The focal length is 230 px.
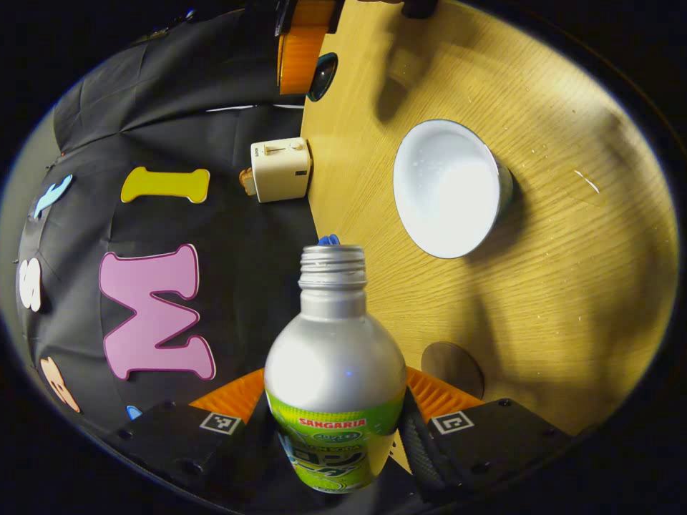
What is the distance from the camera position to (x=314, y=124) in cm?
49.3

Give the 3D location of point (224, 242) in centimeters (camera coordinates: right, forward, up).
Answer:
(-31.1, 53.8, 4.5)

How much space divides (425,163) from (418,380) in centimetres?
15.3

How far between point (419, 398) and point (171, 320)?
0.53m

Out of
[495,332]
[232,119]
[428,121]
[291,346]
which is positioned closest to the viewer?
[291,346]

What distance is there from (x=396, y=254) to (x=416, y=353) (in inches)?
6.42

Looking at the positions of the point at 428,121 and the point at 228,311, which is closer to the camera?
the point at 428,121

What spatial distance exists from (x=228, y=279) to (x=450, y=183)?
523 millimetres

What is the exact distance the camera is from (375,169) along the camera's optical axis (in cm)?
28.7

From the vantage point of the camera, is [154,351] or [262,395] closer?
[262,395]

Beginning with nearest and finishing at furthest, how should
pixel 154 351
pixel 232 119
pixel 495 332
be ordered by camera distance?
1. pixel 495 332
2. pixel 154 351
3. pixel 232 119

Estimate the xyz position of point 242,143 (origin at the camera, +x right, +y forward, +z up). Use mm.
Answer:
(-312, 585, 410)

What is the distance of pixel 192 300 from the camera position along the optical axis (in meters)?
0.43

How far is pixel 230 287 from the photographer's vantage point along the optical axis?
1.625 feet

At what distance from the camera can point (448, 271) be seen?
0.20 meters

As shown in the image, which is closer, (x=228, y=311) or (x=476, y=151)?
(x=476, y=151)

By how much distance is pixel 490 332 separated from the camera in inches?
6.21

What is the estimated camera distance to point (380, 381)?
72mm

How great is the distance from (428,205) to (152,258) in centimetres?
59.9

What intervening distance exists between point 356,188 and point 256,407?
1.169ft

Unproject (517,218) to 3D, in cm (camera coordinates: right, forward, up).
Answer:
(12.0, 12.1, 3.1)

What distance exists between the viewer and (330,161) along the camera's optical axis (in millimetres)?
443

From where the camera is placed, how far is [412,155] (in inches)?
5.56
